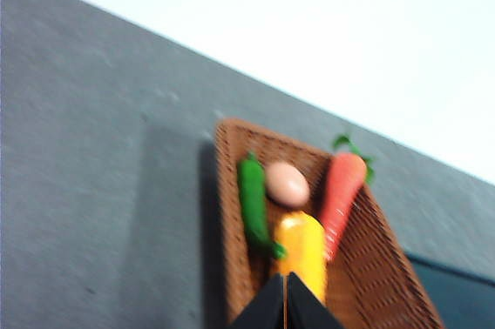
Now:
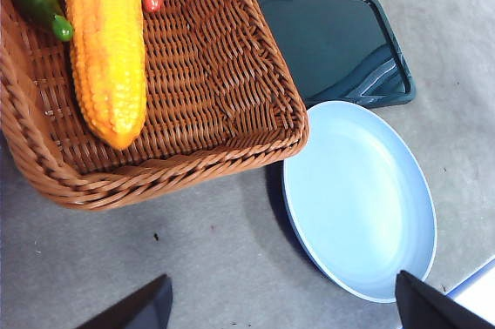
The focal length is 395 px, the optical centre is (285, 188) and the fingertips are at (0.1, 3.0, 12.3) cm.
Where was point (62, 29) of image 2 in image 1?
[281, 252]
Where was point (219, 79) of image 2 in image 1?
[371, 321]
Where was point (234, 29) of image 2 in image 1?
[391, 283]
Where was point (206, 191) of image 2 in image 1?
out of view
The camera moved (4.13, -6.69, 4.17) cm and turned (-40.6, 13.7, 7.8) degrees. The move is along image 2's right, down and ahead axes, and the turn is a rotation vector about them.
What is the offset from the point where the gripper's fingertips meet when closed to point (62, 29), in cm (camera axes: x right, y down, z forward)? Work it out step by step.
Same point in image 1: (281, 252)
Lens distortion: small
With the camera's turn undone = (281, 252) rotated by (40.6, -13.7, -7.8) degrees = (160, -49)
Shift in x = 160 − 62 = 98 px
Pixels from centre = 160 − 285 = -125 px
Depth = (focal length × move right − pixels from centre × move ahead) / shift = (395 × 4.13 − (-125) × 4.17) / 98 = (1631.35 − (-521.25)) / 98 = 2152.6 / 98 = 22.0 cm
Right of the camera = (x − centre x) × depth / focal length = (62 − 285) × 22.0 / 395 = -12.4 cm
Down from the camera = (y − centre y) × depth / focal length = (29 − 188) × 22.0 / 395 = -8.9 cm
From the fingertips = (right, down, depth) − fingertips = (-12.4, -8.9, 22.0) − (0.1, 3.0, 12.3) = (-12.5, -11.9, 9.7) cm
Is that point where the fingertips would close? no
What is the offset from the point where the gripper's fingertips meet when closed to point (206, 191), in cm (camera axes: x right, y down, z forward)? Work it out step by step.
Same point in image 1: out of view, so can't triangulate
Depth by eye ≈ 31.1 cm
Right of the camera = (x − centre x) × depth / focal length = (206 − 285) × 31.1 / 395 = -6.2 cm
Down from the camera = (y − centre y) × depth / focal length = (191 − 188) × 31.1 / 395 = 0.2 cm
From the fingertips = (right, down, depth) − fingertips = (-6.2, 0.2, 31.1) − (0.1, 3.0, 12.3) = (-6.3, -2.8, 18.8) cm
Is that point where the fingertips would close? no
